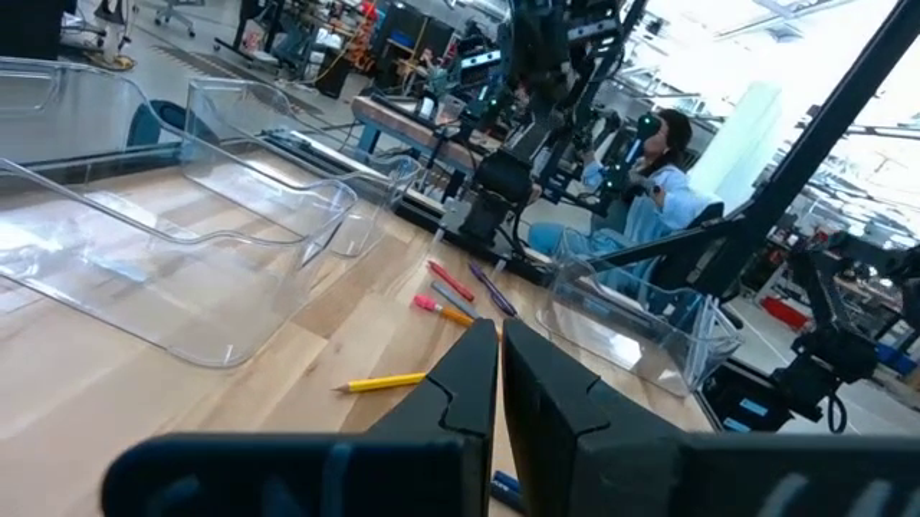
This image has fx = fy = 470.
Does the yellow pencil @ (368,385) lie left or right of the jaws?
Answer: Left.
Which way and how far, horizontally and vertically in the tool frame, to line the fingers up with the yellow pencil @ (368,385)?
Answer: Left by 8.3 centimeters / down by 15.3 centimeters.
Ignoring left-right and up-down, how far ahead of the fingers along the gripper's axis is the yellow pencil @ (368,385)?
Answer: Roughly 20.4 centimeters.
